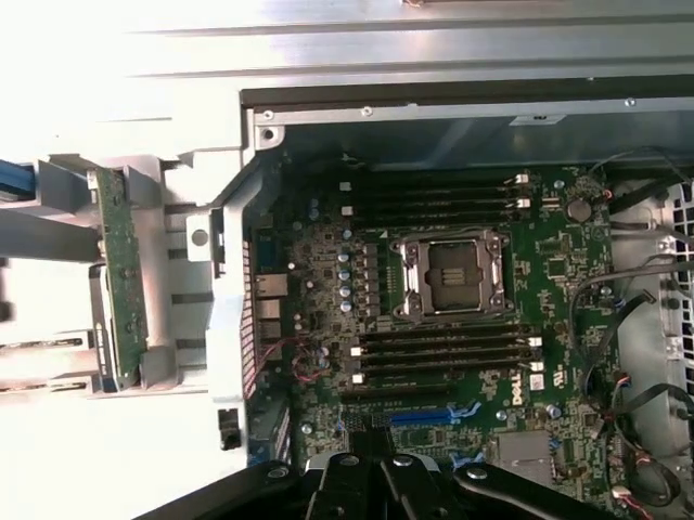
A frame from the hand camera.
When you look at this picture and think about how far things are from the camera, which would you say is nearer, the green board seen at 121,271 or the motherboard seen at 326,271?
The green board.

Between pixel 208,16 and the motherboard seen at 326,271, what's the distance?
10 inches.

Say the depth of pixel 448,453.
14 inches.

Please report the distance between the lens and pixel 488,335.
14 inches.

What distance is pixel 208,16 from the camera at?
15 inches.

Given pixel 630,87 and pixel 62,74, return the one closer to the camera.
Pixel 630,87.

